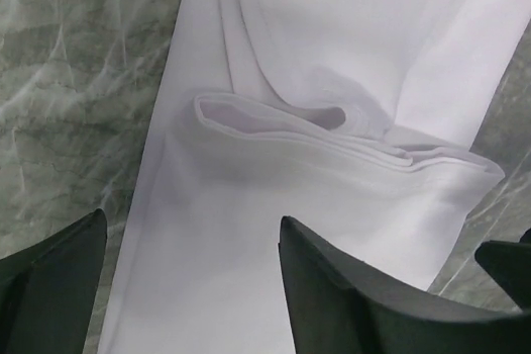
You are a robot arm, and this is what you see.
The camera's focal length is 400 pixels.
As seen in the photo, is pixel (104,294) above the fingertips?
No
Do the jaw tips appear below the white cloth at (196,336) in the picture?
No
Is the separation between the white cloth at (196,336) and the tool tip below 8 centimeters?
No
